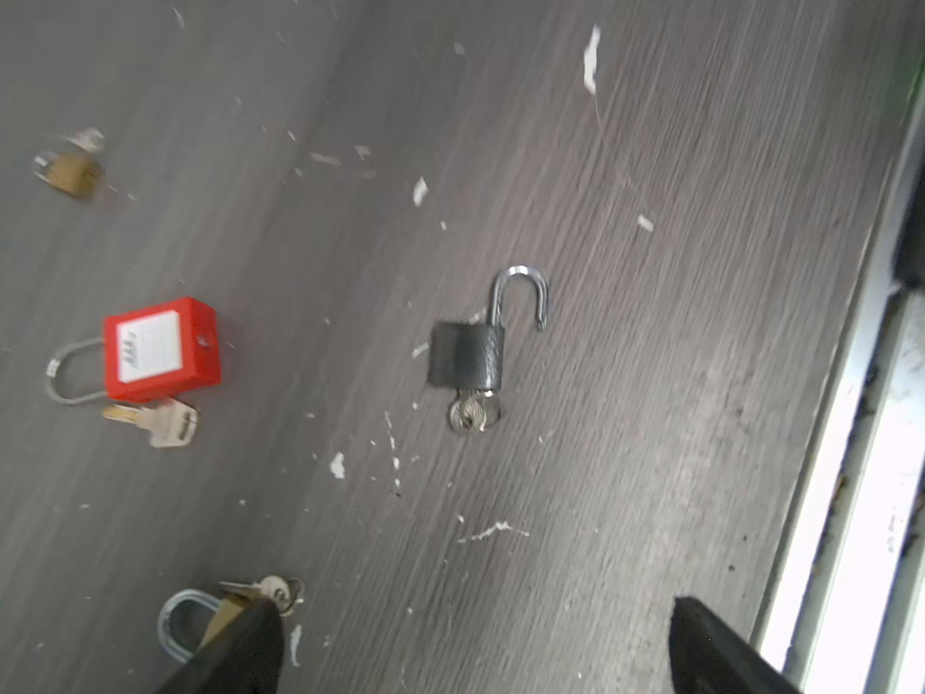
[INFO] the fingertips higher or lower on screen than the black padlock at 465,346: Lower.
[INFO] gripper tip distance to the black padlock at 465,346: 12.5 cm.
